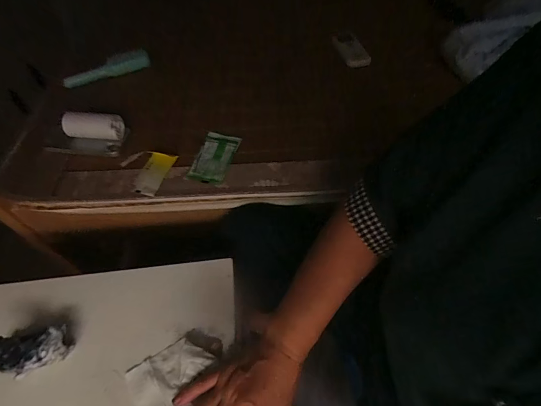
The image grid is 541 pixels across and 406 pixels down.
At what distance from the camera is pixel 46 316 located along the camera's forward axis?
43.9 cm

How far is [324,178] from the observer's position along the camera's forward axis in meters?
0.557

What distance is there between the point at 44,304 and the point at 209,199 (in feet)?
0.894

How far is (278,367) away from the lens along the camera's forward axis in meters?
0.352

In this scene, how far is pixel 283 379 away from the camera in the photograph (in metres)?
0.350

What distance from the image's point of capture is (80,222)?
0.623 m

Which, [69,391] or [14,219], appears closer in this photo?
[69,391]

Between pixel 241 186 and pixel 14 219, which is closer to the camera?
pixel 241 186

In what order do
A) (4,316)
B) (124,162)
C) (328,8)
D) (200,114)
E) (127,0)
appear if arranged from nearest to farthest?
(328,8) → (4,316) → (127,0) → (124,162) → (200,114)

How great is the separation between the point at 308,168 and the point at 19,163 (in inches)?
20.71

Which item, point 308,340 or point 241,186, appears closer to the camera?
point 308,340

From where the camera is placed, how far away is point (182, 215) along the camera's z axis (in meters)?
0.604

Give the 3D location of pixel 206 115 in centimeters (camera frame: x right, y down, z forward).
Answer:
(-13.1, -17.9, 66.7)

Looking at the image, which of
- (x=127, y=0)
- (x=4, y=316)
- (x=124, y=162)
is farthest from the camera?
(x=124, y=162)

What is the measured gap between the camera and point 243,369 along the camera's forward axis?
36.5cm

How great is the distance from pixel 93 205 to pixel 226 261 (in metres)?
0.270

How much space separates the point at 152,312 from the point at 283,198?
269mm

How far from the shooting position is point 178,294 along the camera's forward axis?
17.74 inches

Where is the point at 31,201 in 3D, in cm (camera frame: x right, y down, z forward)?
(-40.1, -0.2, 55.3)

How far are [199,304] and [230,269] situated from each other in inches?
2.43

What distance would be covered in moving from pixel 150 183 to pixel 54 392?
1.020ft

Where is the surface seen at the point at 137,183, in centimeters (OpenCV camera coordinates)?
(-22.8, -3.3, 56.1)

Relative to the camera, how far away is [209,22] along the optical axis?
462 mm
